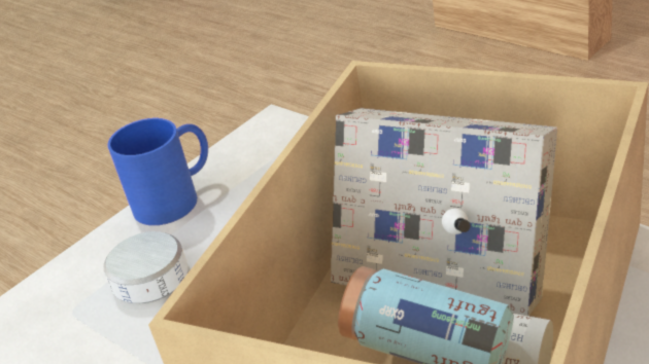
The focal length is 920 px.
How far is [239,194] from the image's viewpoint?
1.099 m

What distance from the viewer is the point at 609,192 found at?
0.722m

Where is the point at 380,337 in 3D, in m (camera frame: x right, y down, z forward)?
(0.045, 0.125, 0.730)

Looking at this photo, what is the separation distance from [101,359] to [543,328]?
435 millimetres

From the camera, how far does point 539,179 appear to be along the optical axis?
0.794 meters

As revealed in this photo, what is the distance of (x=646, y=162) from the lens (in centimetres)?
241.8

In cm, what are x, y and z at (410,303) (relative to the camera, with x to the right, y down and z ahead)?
(6.8, 9.7, 72.3)

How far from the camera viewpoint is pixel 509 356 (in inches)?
29.76

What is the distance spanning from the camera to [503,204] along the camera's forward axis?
0.812 m

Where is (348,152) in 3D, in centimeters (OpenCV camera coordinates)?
(2.3, -2.8, 86.8)

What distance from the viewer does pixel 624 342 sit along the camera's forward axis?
81.4 cm

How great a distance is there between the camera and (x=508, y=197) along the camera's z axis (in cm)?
80.8

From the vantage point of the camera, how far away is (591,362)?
2.370 feet

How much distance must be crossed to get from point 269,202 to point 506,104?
265 millimetres
